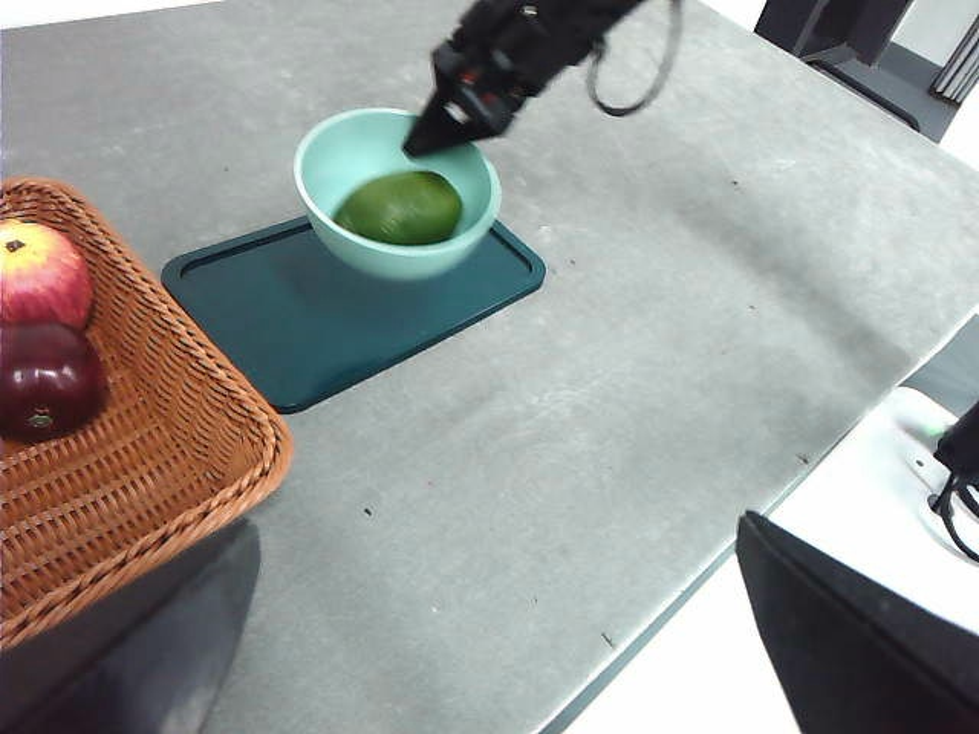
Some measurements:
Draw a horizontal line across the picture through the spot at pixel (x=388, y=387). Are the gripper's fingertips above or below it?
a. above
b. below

b. below

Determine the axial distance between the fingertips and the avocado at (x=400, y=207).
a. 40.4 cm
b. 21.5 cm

a. 40.4 cm

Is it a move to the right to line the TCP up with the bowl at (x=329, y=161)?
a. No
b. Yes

a. No

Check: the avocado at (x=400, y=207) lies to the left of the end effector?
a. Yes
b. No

a. Yes

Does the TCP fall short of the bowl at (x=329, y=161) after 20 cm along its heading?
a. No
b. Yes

b. Yes

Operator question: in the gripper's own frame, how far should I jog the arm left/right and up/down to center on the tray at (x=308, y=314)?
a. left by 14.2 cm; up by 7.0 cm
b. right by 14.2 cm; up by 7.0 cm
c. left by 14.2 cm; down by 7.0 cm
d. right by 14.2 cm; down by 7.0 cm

c. left by 14.2 cm; down by 7.0 cm

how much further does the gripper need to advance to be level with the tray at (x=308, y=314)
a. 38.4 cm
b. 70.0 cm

a. 38.4 cm

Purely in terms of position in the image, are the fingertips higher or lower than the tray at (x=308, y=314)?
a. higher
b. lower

b. lower

